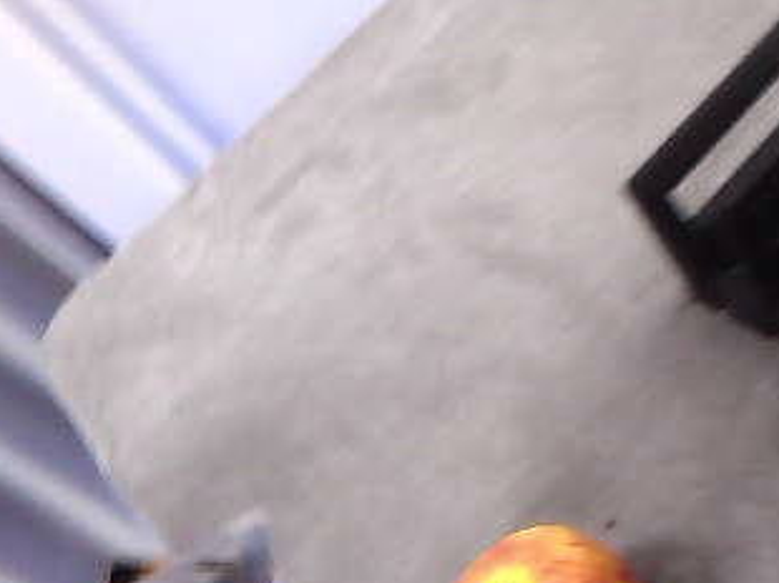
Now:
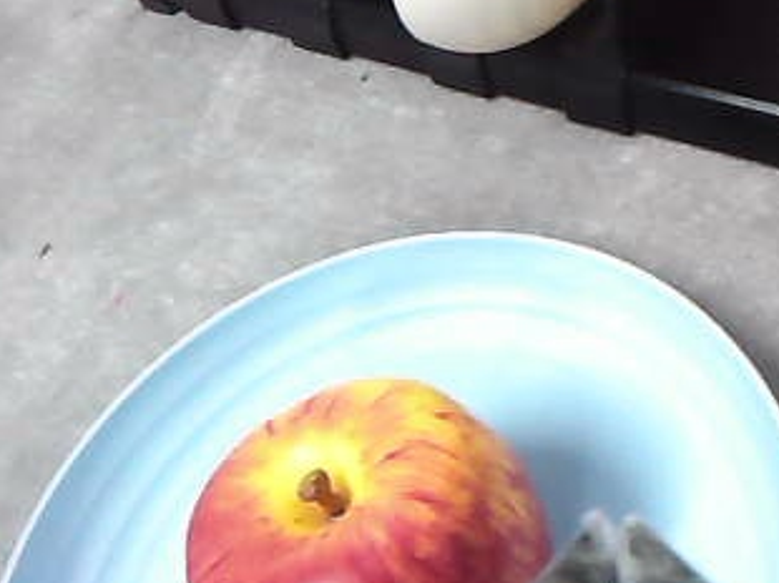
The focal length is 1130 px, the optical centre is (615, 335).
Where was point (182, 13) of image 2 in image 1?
[724, 312]
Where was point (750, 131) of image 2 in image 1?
out of view
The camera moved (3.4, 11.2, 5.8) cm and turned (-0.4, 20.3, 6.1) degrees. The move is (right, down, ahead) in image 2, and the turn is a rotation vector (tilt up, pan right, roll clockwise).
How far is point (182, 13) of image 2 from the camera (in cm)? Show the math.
In image 1: (724, 312)
Lens distortion: small
With the camera's turn undone = (724, 312) rotated by (0.4, -20.3, -6.1) degrees = (314, 313)
Parallax in y = 313 - 13 = 300 px
Pixels from centre = 313 - 335 = -22 px
Depth = (focal length * move down - pixels from centre * move ahead) / parallax = (1130 * 11.2 - (-22) * 5.8) / 300 = (12656 - (-127.6)) / 300 = 12783.6 / 300 = 42.6 cm
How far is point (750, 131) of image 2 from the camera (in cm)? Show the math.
In image 1: out of view, so can't triangulate
Depth by eye ~ 32.5 cm
